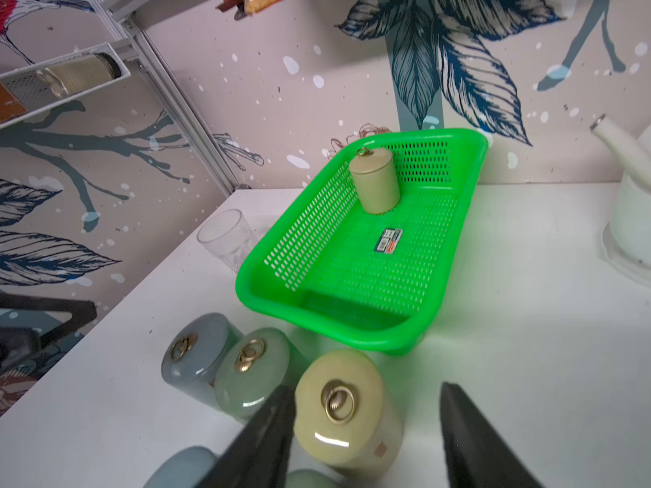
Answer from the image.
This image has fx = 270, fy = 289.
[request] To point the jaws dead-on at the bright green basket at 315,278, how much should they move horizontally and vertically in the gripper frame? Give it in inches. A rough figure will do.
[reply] 3 inches left / 6 inches down
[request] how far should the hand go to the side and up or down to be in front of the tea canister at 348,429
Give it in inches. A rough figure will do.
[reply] 1 inch to the left / 5 inches down
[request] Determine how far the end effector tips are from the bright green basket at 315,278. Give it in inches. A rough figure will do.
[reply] 14 inches
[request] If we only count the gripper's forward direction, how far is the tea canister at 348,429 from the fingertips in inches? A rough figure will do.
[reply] 2 inches
